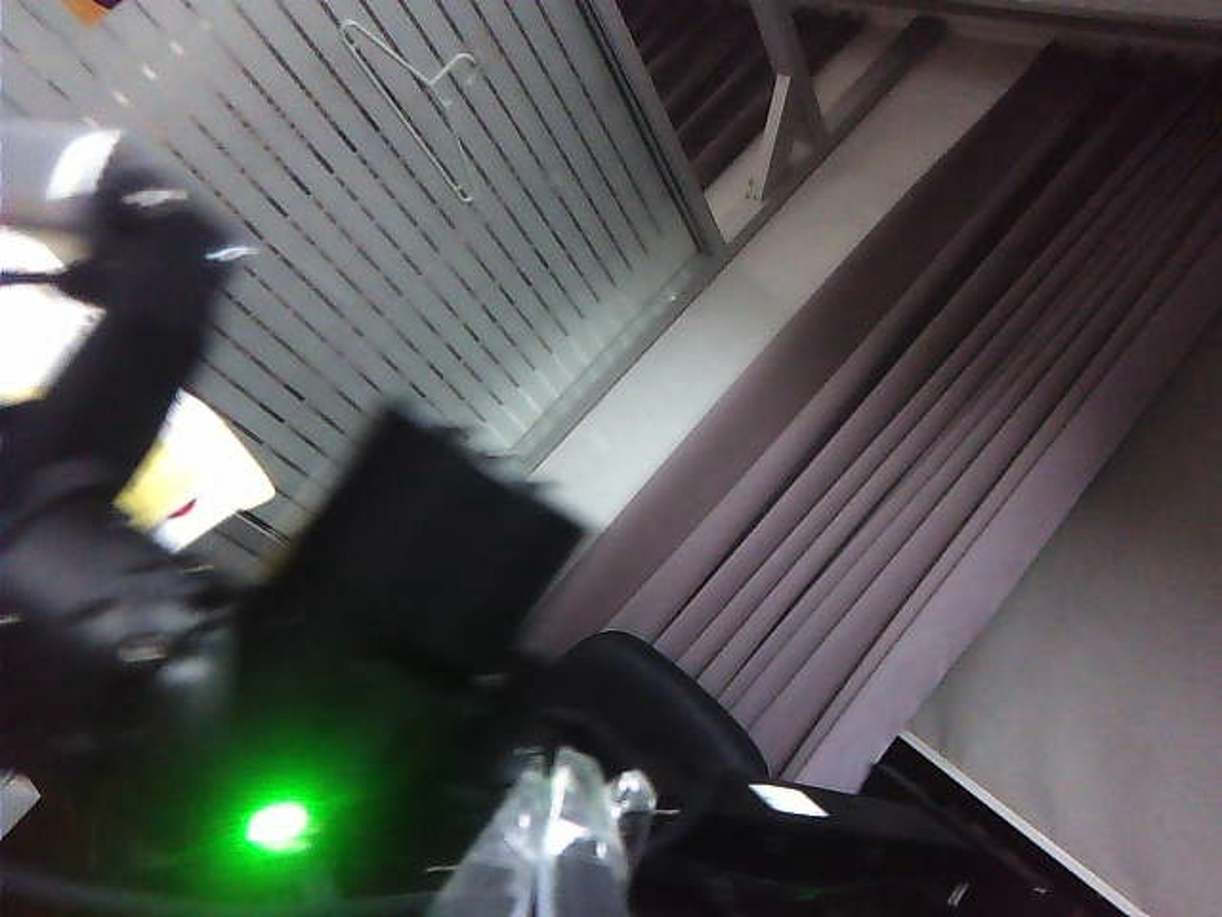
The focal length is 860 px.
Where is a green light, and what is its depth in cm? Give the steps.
Position in the image: (277, 830)
Edges: (247, 821), (305, 830)
Size in the image = sqrt((305 - 247)^2 + (830 - 821)^2) = 59 px
Real size ≈ 1.2 cm
Depth = focal length * real size / size in the image = 860 * 1.2 / 59 = 17.5 cm
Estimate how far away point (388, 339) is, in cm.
149.7
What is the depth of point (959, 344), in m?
1.487
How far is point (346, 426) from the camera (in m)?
1.499
